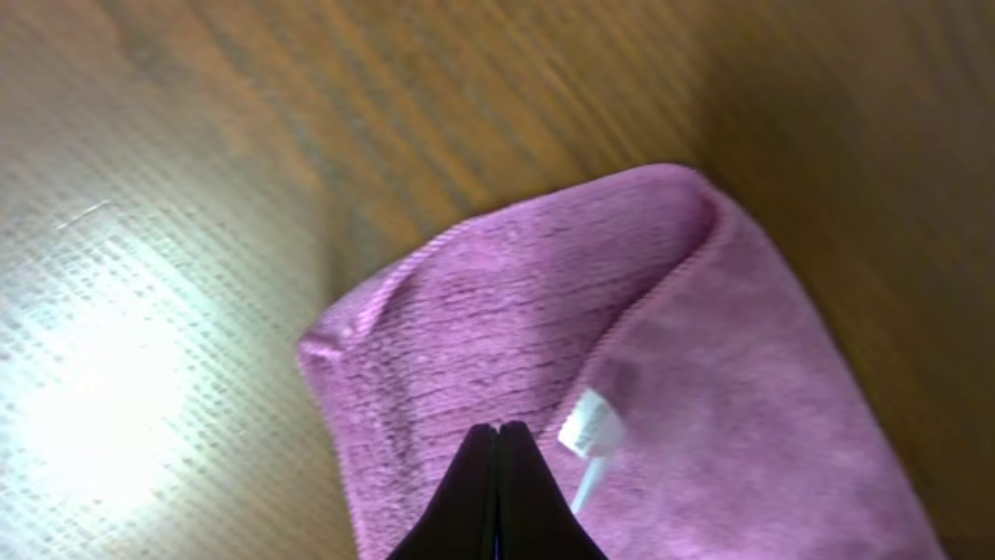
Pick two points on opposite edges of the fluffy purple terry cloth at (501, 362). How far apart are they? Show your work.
Actual span ≈ 19.6 cm
Edge pixels: (300, 362), (843, 362)
Span in pixels = 843 − 300 = 543 px
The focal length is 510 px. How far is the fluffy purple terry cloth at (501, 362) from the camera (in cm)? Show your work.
Depth = focal length × actual span / span in pixels = 510 × 19.6 / 543 = 18.4 cm
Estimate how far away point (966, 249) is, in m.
0.193
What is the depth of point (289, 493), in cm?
16.5
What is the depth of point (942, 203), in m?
0.189
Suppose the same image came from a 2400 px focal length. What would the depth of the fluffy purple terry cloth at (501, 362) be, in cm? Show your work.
Depth = focal length × actual span / span in pixels = 2400 × 19.6 / 543 = 86.6 cm
